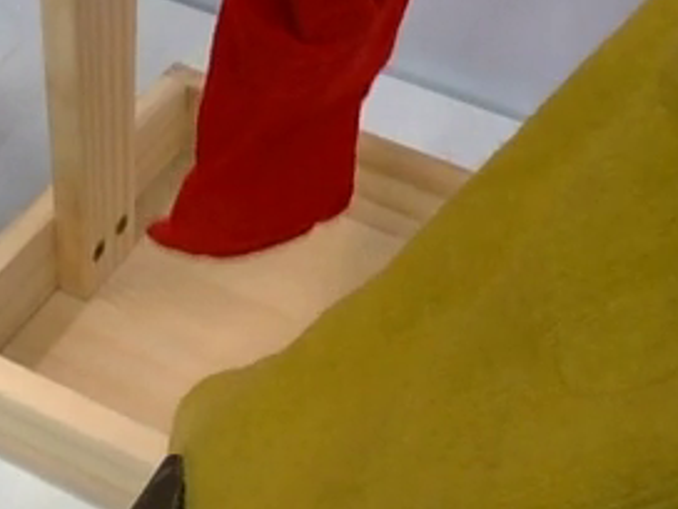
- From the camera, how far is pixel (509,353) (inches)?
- 3.3 inches
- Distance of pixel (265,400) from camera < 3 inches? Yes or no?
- no
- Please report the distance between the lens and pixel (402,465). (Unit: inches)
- 3.4 inches
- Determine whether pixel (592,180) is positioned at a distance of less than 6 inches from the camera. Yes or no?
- yes
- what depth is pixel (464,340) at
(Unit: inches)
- 3.6 inches
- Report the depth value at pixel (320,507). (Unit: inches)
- 3.7 inches
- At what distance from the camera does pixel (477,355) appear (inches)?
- 3.5 inches
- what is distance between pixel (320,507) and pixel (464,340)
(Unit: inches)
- 0.8 inches
